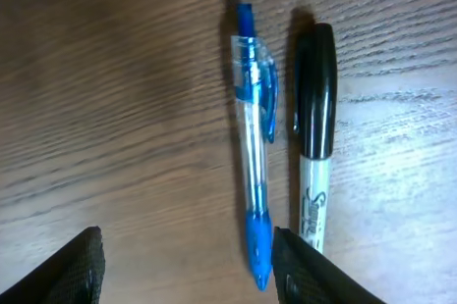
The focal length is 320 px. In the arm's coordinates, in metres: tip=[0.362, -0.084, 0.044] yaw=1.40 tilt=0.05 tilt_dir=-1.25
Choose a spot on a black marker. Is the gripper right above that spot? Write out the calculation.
Black marker: at (314, 127)
Spot straight below the gripper: (194, 153)
Error right in the image ≈ 0.045 m
Error up in the image ≈ 0.021 m
Image right, in the arm's axes = (cos(yaw), sin(yaw)) = (cos(1.40), sin(1.40)) = (0.170, 0.985)
Image up, in the arm's axes = (-sin(yaw), cos(yaw)) = (-0.985, 0.170)
Move = error right · image right + error up · image up = 0.045 · (0.170, 0.985) + 0.021 · (-0.985, 0.170) = (-0.013, 0.048) m
Goal = tip + move = (0.362, -0.084) + (-0.013, 0.048) = (0.349, -0.036) m
Length of the move = √((-0.013)² + 0.048²) = 0.050 m
Lined up (within 0.02 m)? 0.050 ≥ 0.02, so no
